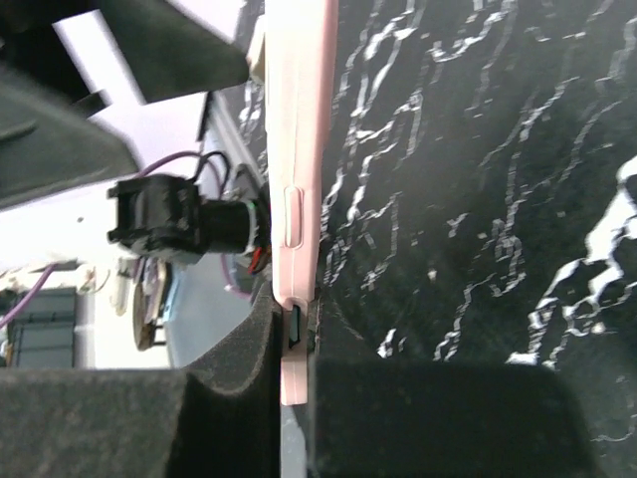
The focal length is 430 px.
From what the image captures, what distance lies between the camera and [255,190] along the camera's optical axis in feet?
1.70

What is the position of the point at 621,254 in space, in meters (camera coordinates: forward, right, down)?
(0.169, 0.121, 0.006)

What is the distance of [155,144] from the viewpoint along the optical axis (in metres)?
0.73

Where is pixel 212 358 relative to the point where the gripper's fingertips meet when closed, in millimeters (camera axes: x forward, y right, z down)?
(-65, -15, 4)

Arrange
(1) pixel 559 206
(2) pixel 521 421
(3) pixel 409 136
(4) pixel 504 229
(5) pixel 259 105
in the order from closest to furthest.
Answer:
(2) pixel 521 421 < (1) pixel 559 206 < (4) pixel 504 229 < (3) pixel 409 136 < (5) pixel 259 105

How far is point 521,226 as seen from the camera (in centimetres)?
20.9

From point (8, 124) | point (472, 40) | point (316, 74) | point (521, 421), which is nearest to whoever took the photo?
point (521, 421)

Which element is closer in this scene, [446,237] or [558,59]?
[558,59]

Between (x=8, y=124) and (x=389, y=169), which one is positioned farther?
(x=389, y=169)

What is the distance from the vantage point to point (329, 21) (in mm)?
79

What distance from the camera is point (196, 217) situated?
445mm

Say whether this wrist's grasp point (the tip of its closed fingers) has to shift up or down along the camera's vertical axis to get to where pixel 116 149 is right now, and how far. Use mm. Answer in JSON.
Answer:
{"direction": "up", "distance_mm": 48}

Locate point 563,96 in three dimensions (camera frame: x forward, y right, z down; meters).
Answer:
(0.193, 0.111, -0.065)

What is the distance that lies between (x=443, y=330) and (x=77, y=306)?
283.8 cm

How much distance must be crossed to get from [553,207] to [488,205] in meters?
0.04

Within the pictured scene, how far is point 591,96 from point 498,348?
125 millimetres

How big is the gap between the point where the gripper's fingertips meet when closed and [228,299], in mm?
471

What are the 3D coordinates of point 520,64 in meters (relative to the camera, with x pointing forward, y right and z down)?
(0.213, 0.100, -0.087)

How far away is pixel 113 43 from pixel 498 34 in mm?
203

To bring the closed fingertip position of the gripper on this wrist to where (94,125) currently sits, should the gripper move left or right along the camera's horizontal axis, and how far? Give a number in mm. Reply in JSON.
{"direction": "left", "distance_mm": 67}

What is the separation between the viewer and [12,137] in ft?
0.48

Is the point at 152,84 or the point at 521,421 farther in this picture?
the point at 152,84

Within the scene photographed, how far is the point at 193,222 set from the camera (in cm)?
43.9

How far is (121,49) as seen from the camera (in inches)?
9.04

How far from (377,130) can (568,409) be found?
29.7 centimetres

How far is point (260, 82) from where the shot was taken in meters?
0.49
